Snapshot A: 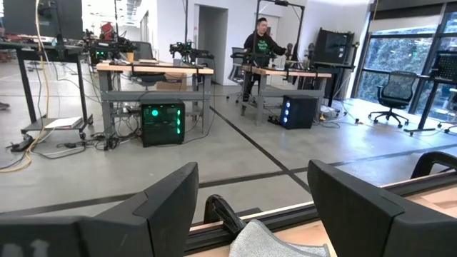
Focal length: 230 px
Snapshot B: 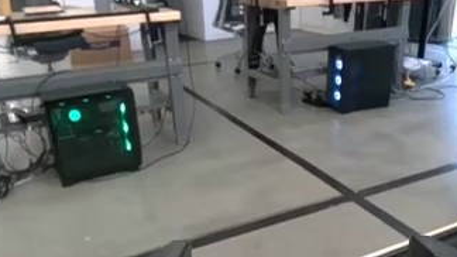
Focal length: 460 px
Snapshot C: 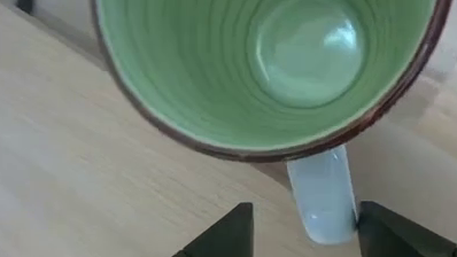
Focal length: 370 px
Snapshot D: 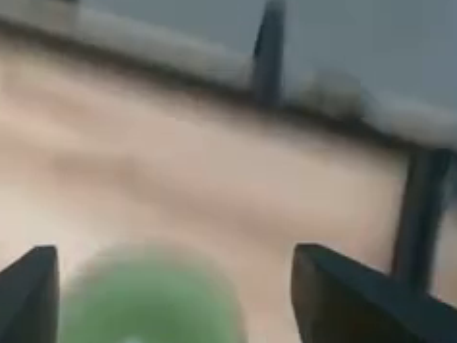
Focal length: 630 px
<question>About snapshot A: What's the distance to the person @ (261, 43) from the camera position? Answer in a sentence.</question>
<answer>The camera's distance to the person @ (261, 43) comes out to 13.1 ft.</answer>
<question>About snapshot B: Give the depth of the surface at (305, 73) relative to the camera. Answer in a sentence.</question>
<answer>In camera coordinates, the surface at (305, 73) has a depth of 12.3 ft.</answer>
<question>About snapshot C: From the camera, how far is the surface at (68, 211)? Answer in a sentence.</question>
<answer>The distance between the lens and the surface at (68, 211) is 0.6 ft.</answer>
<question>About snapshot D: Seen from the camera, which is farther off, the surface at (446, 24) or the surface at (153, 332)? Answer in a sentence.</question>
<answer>Ranking the surface at (446, 24) and the surface at (153, 332) by depth, the farther comes out as the surface at (446, 24).</answer>
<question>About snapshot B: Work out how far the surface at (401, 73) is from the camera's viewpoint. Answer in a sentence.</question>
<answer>The depth of the surface at (401, 73) is 12.1 ft.</answer>
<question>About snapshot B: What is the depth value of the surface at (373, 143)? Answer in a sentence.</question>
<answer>The range from the camera to the surface at (373, 143) is 9.3 ft.</answer>
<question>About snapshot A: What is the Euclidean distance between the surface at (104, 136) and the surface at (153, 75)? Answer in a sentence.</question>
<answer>The distance from the surface at (104, 136) to the surface at (153, 75) is 3.1 ft.</answer>
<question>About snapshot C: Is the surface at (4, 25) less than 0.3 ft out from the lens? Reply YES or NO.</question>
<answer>NO</answer>
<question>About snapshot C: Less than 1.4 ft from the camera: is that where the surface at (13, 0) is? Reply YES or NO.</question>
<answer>YES</answer>
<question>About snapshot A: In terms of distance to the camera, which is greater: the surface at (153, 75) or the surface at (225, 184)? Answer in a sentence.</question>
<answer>Between the surface at (153, 75) and the surface at (225, 184), the object deeper in the scene is the surface at (153, 75).</answer>
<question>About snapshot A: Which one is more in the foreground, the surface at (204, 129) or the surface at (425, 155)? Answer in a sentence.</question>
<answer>Weighing the surface at (204, 129) against the surface at (425, 155) for camera distance, the nearer is the surface at (425, 155).</answer>
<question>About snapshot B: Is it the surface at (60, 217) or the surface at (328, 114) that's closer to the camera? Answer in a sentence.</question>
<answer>Looking at the surface at (60, 217) and the surface at (328, 114), what sits nearer the lens is the surface at (60, 217).</answer>
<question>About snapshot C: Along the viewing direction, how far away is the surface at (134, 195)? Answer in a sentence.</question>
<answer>Along the camera's viewing axis, the surface at (134, 195) is 0.6 ft out.</answer>
